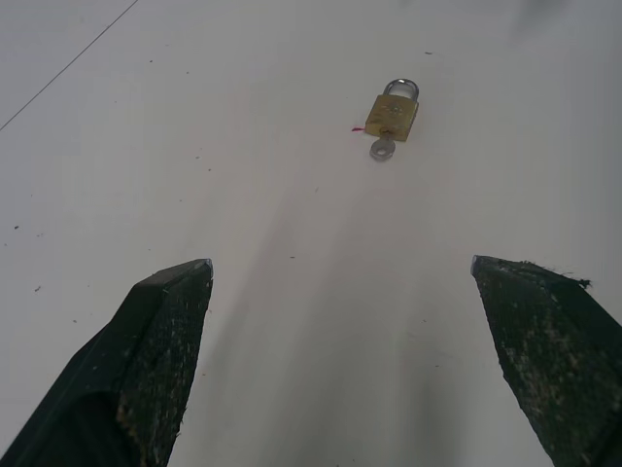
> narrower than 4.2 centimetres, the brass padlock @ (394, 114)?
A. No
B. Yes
B
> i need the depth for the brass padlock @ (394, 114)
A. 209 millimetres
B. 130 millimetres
A
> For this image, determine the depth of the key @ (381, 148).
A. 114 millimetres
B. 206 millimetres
B
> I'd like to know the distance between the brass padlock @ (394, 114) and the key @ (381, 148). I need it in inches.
0.8 inches
